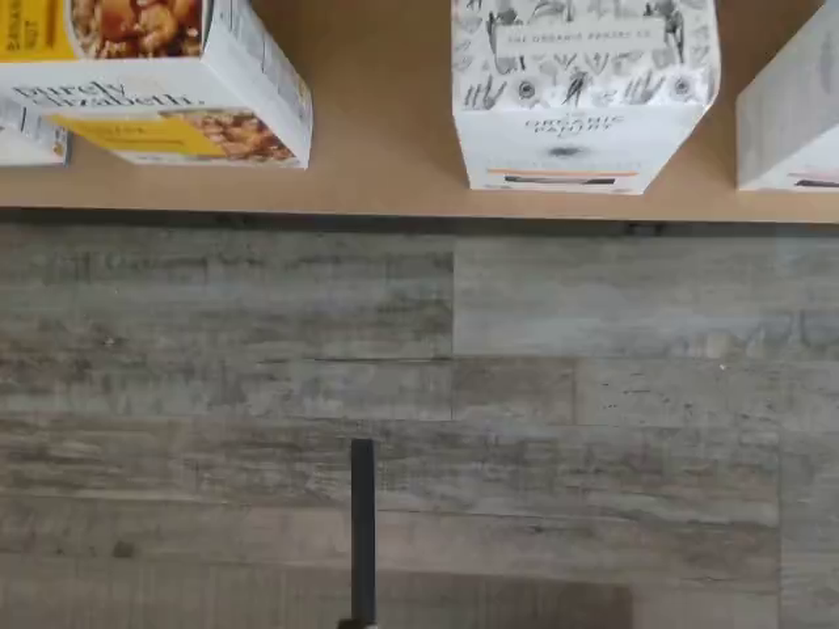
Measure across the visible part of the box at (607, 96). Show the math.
True size ≈ 12.1 cm
Opposite edges: (454, 96), (715, 96)
Size in pixels = 715 - 454 = 261 px
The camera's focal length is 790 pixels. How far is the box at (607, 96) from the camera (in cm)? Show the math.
Depth = focal length × true size / size in pixels = 790 × 12.1 / 261 = 36.6 cm
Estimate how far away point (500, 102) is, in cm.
37.8
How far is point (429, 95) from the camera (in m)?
0.567
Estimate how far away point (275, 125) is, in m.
0.485
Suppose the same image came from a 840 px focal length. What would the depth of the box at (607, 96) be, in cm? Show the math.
Depth = focal length × true size / size in pixels = 840 × 12.1 / 261 = 38.9 cm
